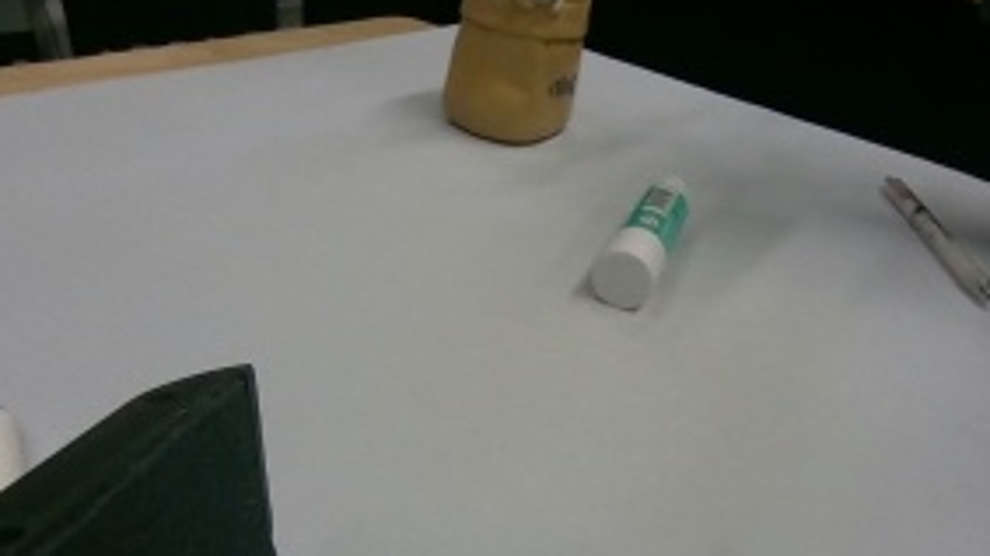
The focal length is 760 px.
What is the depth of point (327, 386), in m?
0.242
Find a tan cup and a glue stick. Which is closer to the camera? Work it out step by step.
Tan cup: at (519, 43), depth ~ 41.1 cm
Glue stick: at (631, 260), depth ~ 30.0 cm
Depths: 30.0 < 41.1
Closer: glue stick
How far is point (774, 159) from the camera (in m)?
0.507
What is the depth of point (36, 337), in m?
0.236
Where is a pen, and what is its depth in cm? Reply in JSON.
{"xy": [967, 271], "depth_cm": 39.8}
